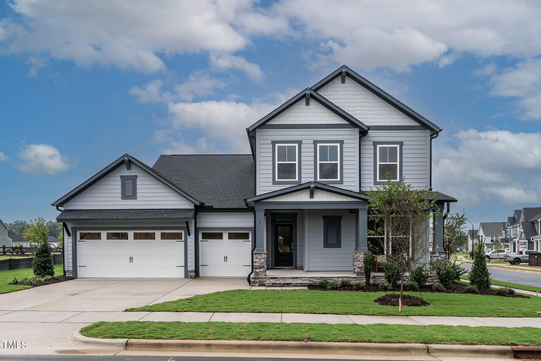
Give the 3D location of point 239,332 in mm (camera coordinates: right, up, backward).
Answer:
(-668, -3233, -8734)

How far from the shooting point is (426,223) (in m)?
15.1

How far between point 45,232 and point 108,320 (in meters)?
47.9

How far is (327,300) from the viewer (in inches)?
515

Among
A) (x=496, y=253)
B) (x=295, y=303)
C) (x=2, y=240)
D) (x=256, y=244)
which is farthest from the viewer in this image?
(x=2, y=240)

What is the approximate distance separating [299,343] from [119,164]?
14377mm

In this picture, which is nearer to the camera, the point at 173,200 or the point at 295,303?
the point at 295,303

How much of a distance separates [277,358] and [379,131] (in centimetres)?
1399

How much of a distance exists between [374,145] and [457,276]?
6.73 m

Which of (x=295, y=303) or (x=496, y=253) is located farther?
(x=496, y=253)

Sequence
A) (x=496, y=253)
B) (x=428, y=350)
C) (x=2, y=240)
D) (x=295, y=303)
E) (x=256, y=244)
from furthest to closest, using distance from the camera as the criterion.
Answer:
(x=2, y=240) → (x=496, y=253) → (x=256, y=244) → (x=295, y=303) → (x=428, y=350)

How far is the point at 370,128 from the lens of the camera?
1906 cm

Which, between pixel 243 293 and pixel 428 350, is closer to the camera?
pixel 428 350

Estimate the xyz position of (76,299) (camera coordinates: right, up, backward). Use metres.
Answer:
(-6.38, -3.91, -13.48)

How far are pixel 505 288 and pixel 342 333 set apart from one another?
1003 cm

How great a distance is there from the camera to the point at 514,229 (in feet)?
242

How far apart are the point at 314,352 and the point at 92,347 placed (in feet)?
14.4

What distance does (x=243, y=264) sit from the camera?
20141mm

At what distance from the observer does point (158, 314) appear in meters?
10.8

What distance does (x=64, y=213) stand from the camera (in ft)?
63.9

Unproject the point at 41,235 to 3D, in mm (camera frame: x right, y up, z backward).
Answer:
(-28521, -6889, -51094)

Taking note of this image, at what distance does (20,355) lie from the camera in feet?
25.2

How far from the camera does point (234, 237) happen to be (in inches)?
797
